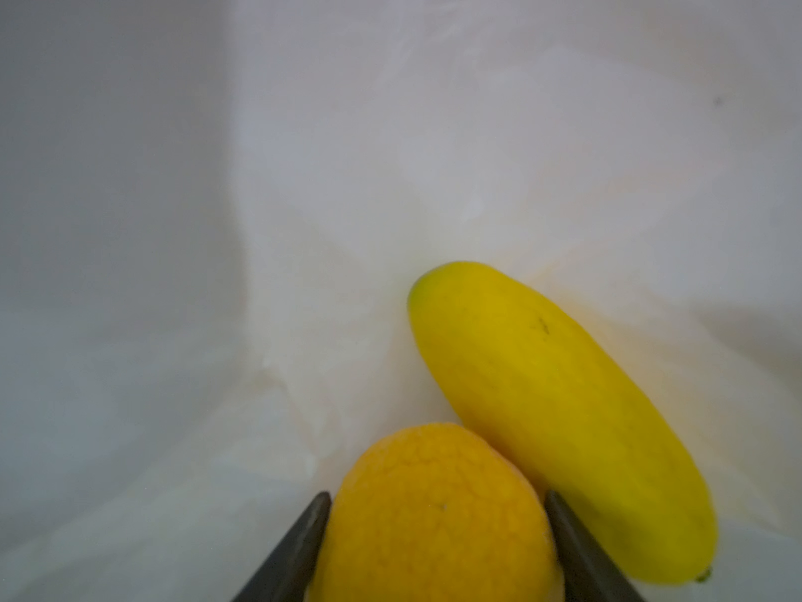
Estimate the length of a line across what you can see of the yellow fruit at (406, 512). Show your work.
True size ≈ 5.1 cm
Opposite edges: (331, 512), (544, 512)
Size in the image = 544 − 331 = 213 px
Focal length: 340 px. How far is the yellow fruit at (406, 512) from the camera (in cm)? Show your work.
Distance from the camera = focal length × true size ÷ size in the image = 340 × 5.1 ÷ 213 = 8.1 cm
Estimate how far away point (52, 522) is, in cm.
11.0
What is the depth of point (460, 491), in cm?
7.7
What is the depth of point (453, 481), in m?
0.078
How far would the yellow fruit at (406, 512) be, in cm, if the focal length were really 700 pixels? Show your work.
Distance from the camera = focal length × true size ÷ size in the image = 700 × 5.1 ÷ 213 = 16.8 cm
